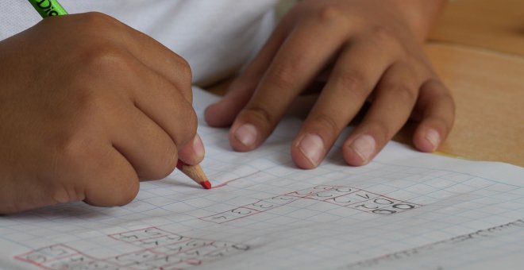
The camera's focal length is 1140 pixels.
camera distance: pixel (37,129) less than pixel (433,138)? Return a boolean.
true

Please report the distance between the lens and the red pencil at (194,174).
54.8 cm

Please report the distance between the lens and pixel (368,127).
60.7 cm

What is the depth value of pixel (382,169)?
57.0 cm

